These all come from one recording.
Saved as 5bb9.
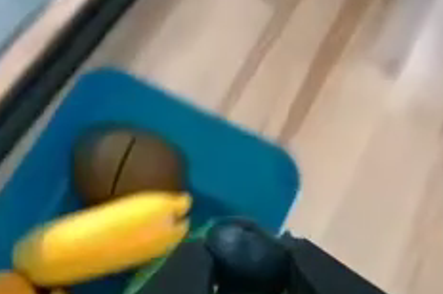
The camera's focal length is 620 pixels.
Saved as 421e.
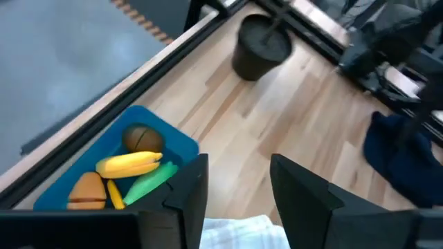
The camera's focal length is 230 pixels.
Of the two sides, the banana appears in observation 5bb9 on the left.
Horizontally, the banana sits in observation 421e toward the left.
